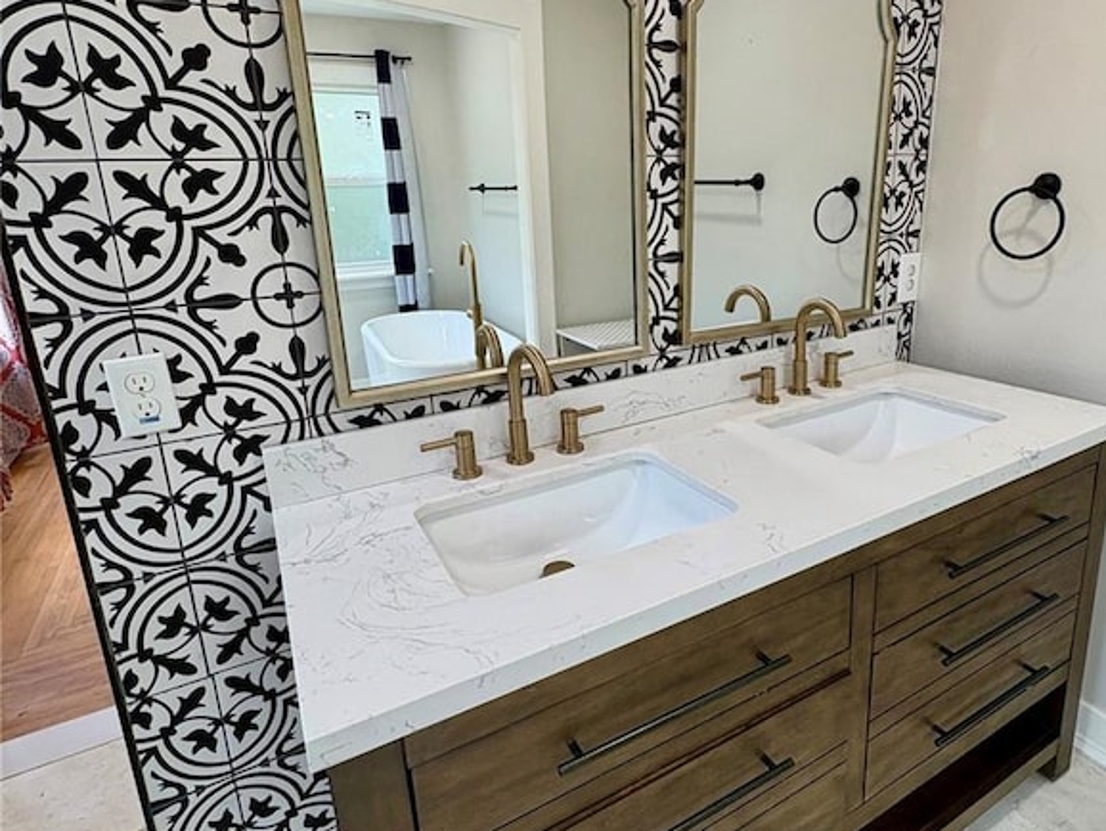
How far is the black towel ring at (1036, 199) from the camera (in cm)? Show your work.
Edges: (1037, 174), (1036, 261)
True span ≈ 20.5 cm
Span in pixels = √((1037 − 1036)² + (261 − 174)²) = 87 px
Focal length ≈ 680 px
Distance = focal length × true span / span in pixels = 680 × 20.5 / 87 = 160.2 cm
